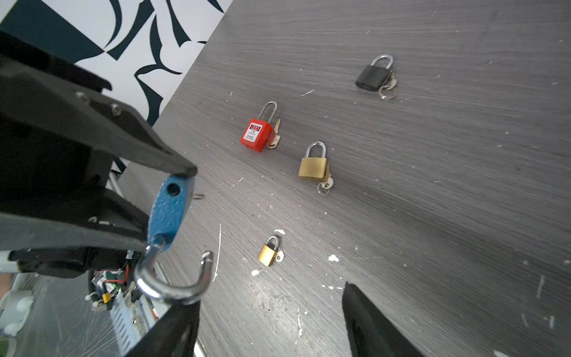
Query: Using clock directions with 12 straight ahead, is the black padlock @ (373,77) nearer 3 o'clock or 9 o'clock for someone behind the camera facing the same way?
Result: 3 o'clock
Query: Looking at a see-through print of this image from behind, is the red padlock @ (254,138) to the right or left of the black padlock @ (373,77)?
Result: right
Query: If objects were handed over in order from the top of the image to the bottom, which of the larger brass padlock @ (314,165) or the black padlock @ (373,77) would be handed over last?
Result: the larger brass padlock
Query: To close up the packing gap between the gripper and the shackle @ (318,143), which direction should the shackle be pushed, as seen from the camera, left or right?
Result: left
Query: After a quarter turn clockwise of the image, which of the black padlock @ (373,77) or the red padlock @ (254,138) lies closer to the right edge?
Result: the black padlock
